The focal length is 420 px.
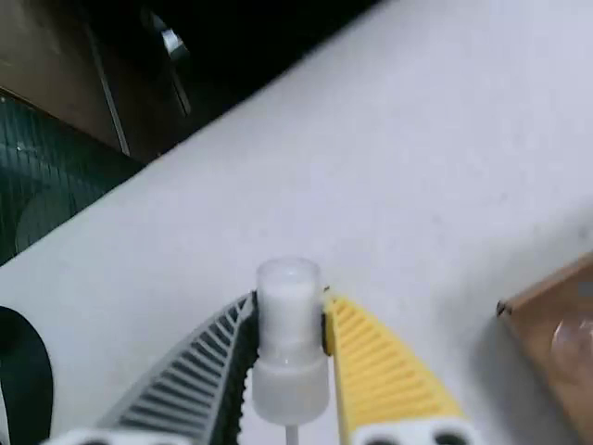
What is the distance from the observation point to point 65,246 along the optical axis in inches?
14.87

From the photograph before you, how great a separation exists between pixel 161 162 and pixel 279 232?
0.132 metres

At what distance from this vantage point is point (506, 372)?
25.0cm

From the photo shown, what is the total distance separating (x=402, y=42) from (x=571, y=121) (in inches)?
5.21

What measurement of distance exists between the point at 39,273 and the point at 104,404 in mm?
138

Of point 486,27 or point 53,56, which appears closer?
point 486,27

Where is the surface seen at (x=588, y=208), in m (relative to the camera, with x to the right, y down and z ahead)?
(0.180, -0.010, 0.259)

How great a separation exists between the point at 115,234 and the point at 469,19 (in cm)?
33.2

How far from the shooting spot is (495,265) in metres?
0.267

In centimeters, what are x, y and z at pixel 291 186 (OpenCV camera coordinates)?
(-0.5, -2.9, 32.5)

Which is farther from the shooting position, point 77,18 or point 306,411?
point 77,18

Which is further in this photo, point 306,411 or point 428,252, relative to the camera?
point 428,252

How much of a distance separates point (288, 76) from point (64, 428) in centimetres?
33.5

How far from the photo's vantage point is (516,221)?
0.884ft

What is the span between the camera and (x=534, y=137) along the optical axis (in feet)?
0.914

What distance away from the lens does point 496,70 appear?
297 millimetres

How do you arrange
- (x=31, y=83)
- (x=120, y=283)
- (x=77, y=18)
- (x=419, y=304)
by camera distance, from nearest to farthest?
(x=419, y=304), (x=120, y=283), (x=31, y=83), (x=77, y=18)

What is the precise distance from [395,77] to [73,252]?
31.1 centimetres

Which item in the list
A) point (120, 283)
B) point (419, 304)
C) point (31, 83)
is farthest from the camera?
point (31, 83)

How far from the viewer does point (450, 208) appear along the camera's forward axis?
0.284 meters

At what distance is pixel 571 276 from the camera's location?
8.48 inches

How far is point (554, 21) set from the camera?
0.957 ft

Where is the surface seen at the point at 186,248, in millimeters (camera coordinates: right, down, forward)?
(-90, 21, 339)
